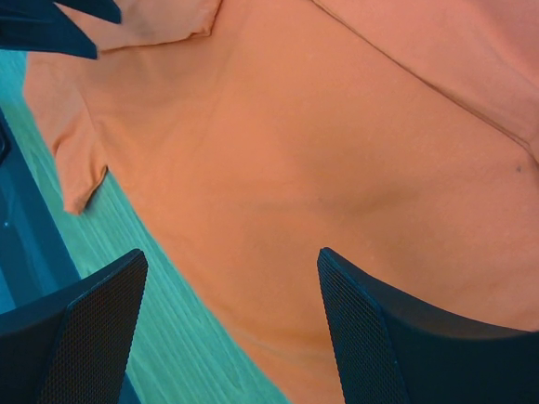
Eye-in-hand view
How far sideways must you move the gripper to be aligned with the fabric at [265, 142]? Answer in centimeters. right: 2.4 cm
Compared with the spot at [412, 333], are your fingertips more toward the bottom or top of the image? top
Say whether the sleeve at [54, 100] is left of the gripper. yes
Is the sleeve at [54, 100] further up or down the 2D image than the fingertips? up
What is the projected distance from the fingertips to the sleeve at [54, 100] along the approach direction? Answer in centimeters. approx. 31.3 cm
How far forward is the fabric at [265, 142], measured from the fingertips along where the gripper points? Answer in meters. approx. 0.158 m
